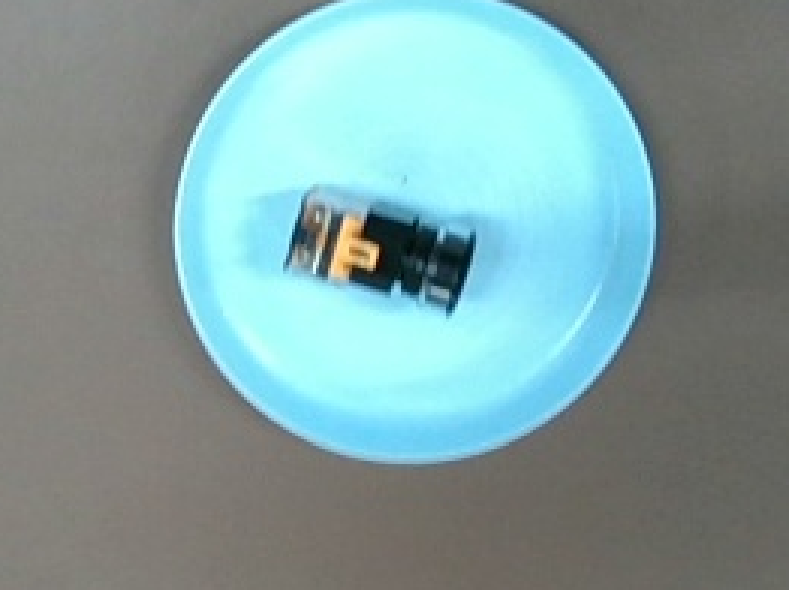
Find the depth of the switch. (Unit: millimeters) A rough figure will do.
=> 428
Could you tell me the width of the switch, in millimeters? A rough figure will do.
=> 28
What size is the switch along its longest edge, in millimeters? A rough figure will do.
=> 65
Along the viewing direction, how far away is the plate, in millimeters? A rough figure will do.
=> 450
